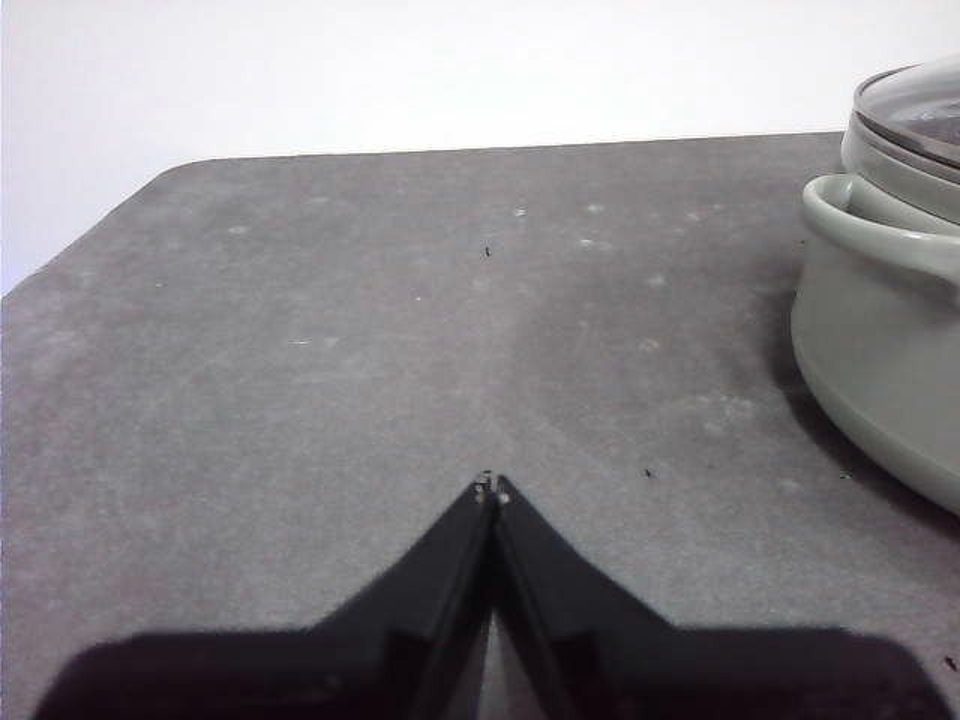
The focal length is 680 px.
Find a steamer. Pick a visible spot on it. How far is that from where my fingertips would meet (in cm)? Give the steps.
Where the fingertips would meet: pixel (490, 498), depth ≈ 13.3 cm
Steamer: pixel (885, 360), depth ≈ 26.0 cm
Ahead = object depth - fingertip depth = 26.0 - 13.3 = 12.7 cm
Right of the fingertips ≈ 15.0 cm
Down from the fingertips ≈ -2.7 cm
Straight-line distance = √(ahead² + right² + down²) = √(12.7² + 15.0² + (-2.7)²) = 19.8 cm
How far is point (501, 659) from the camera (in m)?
0.232
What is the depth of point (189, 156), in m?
0.759
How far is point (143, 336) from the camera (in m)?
0.427
